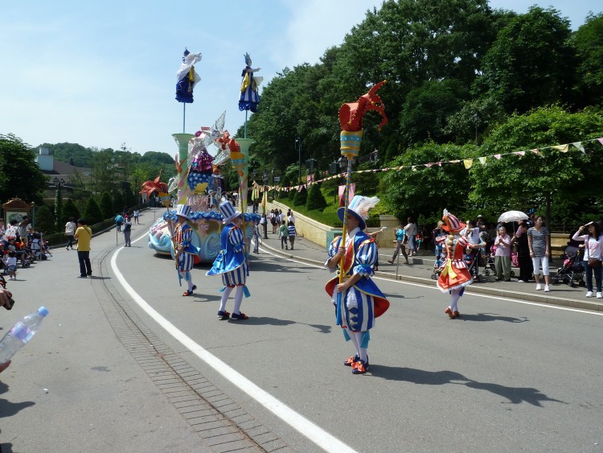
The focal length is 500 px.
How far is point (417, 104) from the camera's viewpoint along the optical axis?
38.8m

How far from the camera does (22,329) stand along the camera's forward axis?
3.42 m

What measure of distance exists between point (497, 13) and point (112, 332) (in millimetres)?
48173

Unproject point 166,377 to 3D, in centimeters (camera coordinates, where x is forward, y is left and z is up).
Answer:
(580, 157, -176)

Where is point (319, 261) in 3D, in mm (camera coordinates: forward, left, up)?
(20562, -745, -1458)

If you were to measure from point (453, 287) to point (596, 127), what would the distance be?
29.7ft

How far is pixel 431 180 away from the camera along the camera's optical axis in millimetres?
21297

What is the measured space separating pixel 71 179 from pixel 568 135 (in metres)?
77.9

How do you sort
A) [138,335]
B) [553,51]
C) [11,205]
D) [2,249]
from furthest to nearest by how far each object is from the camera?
[553,51], [11,205], [2,249], [138,335]

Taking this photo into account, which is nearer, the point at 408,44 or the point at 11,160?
the point at 408,44

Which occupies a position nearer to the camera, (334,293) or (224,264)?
(334,293)

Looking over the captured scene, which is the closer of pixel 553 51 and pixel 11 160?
pixel 553 51

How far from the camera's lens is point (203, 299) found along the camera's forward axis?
11117mm

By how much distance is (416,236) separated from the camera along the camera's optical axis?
2206 centimetres

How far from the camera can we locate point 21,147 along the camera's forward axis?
54219 millimetres

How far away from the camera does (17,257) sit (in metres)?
18.2

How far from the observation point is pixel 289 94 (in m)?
62.6

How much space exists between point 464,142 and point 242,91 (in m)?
20.7

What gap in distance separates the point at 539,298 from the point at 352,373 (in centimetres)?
735

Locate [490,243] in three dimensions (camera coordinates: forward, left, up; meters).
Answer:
(17.30, -6.56, -0.59)

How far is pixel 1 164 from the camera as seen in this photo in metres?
48.5

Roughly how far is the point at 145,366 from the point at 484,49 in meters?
45.9

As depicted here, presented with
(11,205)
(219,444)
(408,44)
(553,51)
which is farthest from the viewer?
(408,44)
